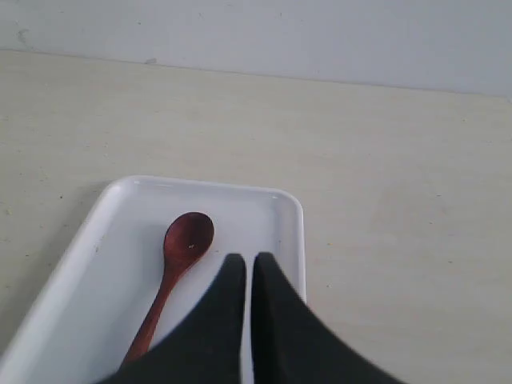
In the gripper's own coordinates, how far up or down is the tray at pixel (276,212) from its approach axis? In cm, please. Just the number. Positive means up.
-10.1
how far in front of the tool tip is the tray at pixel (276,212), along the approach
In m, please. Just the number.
0.255
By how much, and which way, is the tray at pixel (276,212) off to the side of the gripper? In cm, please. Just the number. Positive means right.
+2.5
